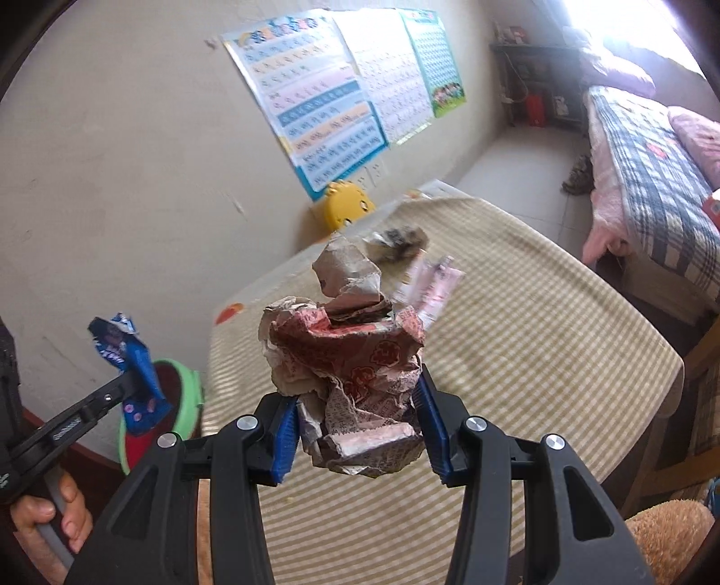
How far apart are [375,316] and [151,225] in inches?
24.81

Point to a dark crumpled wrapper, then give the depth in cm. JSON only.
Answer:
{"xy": [400, 240], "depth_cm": 37.0}

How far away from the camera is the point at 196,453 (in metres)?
0.063

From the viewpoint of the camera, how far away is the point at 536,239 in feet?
1.062

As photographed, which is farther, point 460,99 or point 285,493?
point 460,99

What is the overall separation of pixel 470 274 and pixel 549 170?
1444 mm

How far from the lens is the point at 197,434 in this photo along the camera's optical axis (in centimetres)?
32.2

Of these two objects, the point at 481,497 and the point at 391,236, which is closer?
the point at 481,497

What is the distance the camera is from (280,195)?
69.7 centimetres

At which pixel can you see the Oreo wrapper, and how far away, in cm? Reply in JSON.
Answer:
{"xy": [131, 355], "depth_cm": 16.4}

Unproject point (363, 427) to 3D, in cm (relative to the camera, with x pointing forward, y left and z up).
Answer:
(9.0, -0.1, -4.3)

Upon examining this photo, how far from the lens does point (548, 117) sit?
4.903 feet

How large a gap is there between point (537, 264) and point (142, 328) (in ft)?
2.624

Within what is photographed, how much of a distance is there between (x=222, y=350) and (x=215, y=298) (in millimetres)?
301

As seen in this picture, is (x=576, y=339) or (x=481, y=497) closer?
(x=481, y=497)

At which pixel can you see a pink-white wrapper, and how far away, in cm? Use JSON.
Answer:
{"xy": [431, 288], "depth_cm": 30.5}

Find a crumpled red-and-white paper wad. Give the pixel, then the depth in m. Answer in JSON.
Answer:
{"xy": [360, 351], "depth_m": 0.092}

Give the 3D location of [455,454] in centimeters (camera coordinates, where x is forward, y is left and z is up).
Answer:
(6.6, -2.7, -4.2)

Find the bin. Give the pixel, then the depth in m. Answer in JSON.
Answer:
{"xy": [191, 386], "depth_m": 0.367}

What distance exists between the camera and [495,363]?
24.9 centimetres

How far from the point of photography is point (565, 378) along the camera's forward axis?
8.17 inches

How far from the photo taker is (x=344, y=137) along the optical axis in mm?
768
